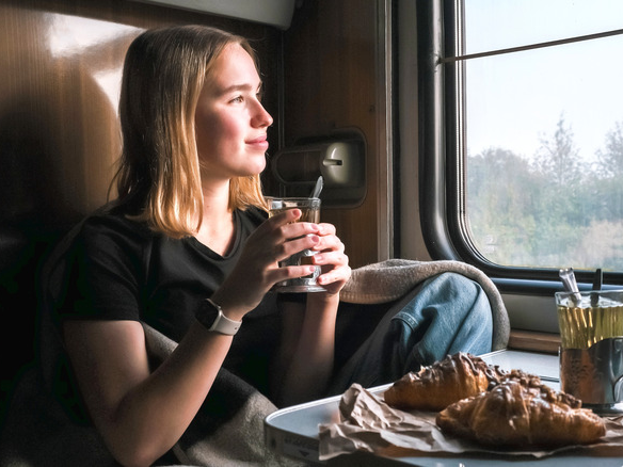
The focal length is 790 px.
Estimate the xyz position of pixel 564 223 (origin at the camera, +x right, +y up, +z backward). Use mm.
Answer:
(636, 25, -1955)

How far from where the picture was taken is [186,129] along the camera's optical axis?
175 cm

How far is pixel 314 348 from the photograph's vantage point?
5.96 feet

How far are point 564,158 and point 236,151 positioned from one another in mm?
816

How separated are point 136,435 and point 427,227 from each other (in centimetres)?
109

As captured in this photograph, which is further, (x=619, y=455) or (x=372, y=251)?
(x=372, y=251)

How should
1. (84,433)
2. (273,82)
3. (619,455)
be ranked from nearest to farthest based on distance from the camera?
(619,455)
(84,433)
(273,82)

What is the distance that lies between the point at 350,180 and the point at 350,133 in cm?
14

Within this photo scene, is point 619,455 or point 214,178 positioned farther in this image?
point 214,178

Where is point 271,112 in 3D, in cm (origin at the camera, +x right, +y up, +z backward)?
(-13, 40, -259)

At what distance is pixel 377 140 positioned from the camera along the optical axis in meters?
2.33

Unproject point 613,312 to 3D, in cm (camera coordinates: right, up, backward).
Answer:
(46, -12, -119)

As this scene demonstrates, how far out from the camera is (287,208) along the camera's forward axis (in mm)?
1409

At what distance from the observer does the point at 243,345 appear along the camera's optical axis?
5.96 ft

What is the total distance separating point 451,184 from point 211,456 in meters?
1.05

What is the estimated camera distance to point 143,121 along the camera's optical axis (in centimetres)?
181

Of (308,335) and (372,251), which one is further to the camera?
(372,251)

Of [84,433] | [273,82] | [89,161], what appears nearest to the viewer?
[84,433]

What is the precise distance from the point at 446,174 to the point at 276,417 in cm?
126

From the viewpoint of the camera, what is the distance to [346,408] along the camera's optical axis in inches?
44.4

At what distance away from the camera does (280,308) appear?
6.33 feet

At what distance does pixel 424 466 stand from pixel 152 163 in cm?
108

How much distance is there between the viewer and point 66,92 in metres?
2.09
